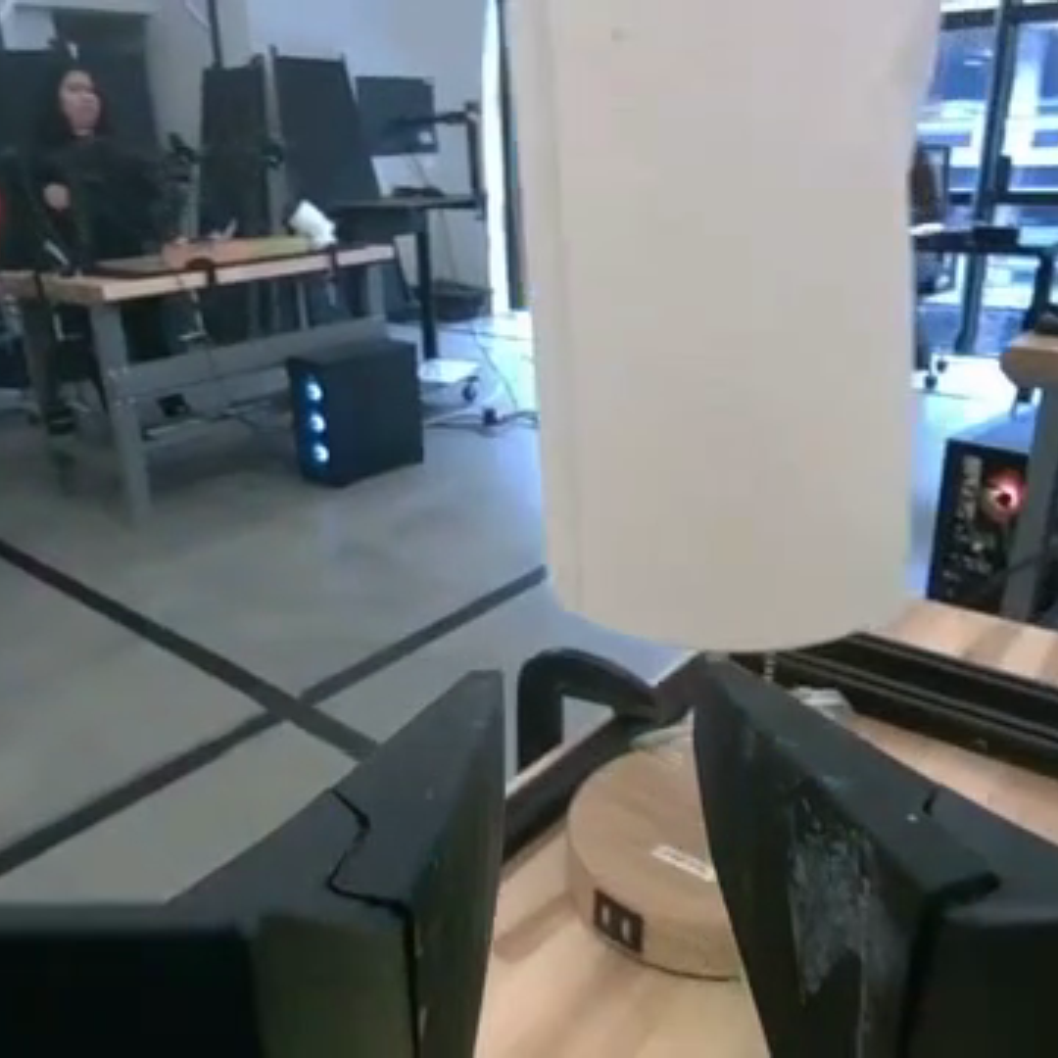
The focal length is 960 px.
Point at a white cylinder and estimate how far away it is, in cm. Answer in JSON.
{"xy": [715, 116], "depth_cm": 30.0}
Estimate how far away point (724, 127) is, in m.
0.301
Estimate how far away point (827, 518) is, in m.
0.349
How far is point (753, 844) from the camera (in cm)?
8.7
